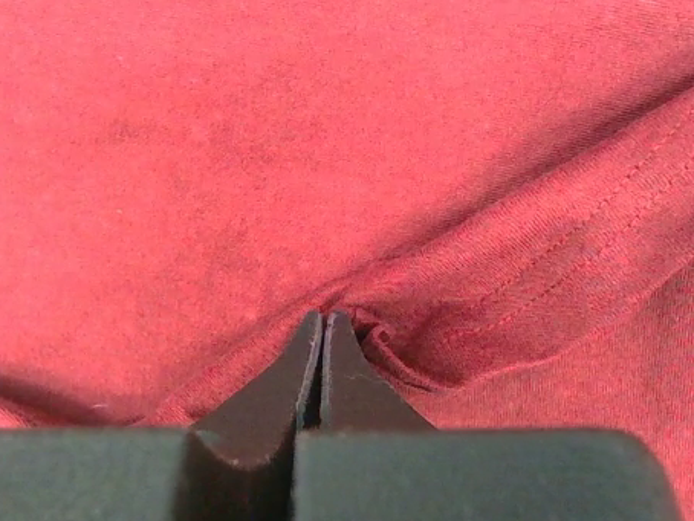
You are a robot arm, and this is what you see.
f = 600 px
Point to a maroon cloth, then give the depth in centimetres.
(239, 61), 15.0 centimetres
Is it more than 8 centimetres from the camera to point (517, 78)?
Yes
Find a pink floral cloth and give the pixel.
This photo doesn't show any pink floral cloth.
